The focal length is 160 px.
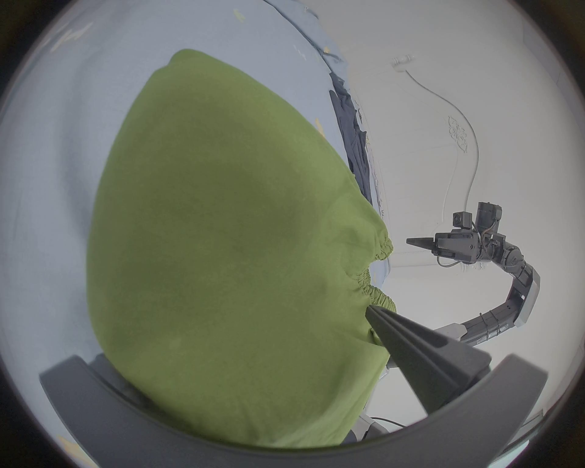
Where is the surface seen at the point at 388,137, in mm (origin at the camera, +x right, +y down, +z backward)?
(563, -567, -743)

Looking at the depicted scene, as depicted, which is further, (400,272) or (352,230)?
(400,272)

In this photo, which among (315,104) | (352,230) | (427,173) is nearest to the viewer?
(352,230)

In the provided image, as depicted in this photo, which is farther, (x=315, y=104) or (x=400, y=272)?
(x=400, y=272)

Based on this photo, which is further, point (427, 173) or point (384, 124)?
point (384, 124)

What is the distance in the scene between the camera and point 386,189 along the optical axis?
0.78 metres

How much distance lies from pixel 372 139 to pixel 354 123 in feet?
1.45

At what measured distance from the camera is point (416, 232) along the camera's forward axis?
688mm

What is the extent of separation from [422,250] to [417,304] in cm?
29.8

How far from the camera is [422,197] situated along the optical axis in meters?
0.66

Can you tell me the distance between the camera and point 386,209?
785 mm

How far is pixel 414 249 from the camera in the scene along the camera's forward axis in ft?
2.28

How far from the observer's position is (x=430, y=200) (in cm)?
63.5

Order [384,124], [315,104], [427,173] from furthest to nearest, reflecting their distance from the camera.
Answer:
[384,124] > [427,173] > [315,104]

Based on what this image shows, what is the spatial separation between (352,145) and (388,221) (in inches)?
22.10

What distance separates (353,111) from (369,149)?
40.0 cm

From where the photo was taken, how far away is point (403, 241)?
2.393 ft

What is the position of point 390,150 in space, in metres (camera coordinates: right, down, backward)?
(0.561, -0.478, -0.744)

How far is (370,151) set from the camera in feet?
2.61

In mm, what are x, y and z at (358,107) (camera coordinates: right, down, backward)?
(434, -833, -814)

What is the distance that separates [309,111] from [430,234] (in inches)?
32.79

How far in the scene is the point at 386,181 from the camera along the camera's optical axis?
0.78m

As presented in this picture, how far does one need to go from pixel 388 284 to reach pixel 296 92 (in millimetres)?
931
